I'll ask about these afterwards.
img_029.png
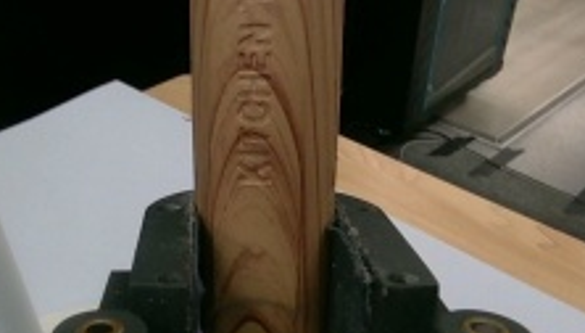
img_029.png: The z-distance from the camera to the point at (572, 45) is two hundred forty-six centimetres.
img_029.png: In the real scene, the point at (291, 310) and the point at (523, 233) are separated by forty-two centimetres, point to point.
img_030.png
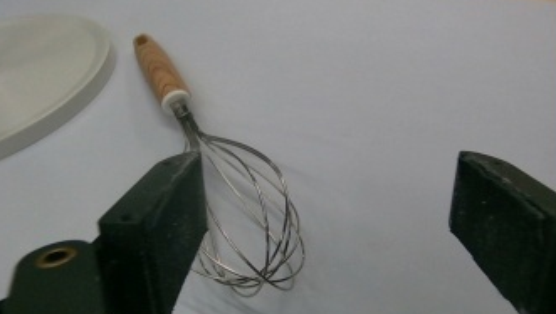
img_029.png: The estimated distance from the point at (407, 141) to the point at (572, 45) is one hundred four centimetres.
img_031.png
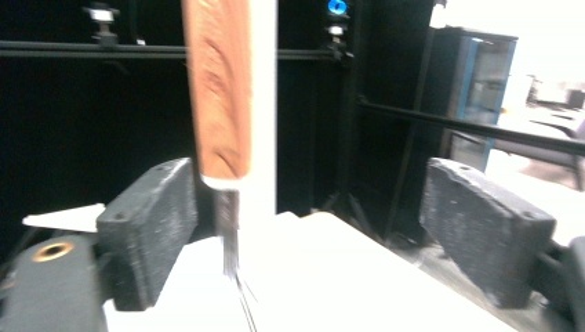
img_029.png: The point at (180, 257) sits eight centimetres from the camera.
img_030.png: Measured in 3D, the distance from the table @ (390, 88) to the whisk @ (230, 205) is fourteen centimetres.
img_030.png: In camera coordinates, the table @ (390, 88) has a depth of twenty-five centimetres.
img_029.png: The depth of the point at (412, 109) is one hundred seventy-four centimetres.
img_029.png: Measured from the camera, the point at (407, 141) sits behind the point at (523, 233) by one hundred thirty-nine centimetres.
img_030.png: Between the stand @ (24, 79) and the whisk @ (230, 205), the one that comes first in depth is the whisk.
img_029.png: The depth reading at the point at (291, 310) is nine centimetres.
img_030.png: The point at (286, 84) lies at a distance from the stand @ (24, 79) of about twenty-one centimetres.
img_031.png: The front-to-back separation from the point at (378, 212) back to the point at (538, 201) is sixty-six centimetres.
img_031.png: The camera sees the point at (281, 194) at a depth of one hundred fifty-four centimetres.
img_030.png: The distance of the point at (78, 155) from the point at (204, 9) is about twenty-one centimetres.
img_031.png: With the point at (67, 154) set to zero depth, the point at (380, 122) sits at forty-seven centimetres.
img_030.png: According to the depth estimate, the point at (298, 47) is thirty-one centimetres from the camera.
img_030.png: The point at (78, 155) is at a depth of twenty-five centimetres.
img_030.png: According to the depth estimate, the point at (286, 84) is twenty-seven centimetres from the camera.
